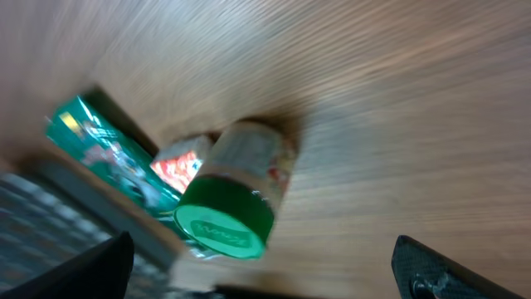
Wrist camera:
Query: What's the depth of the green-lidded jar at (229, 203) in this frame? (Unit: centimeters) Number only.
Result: 15.9
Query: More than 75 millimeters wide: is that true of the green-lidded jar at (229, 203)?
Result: No
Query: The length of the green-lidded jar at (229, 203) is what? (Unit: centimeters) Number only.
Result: 9.8
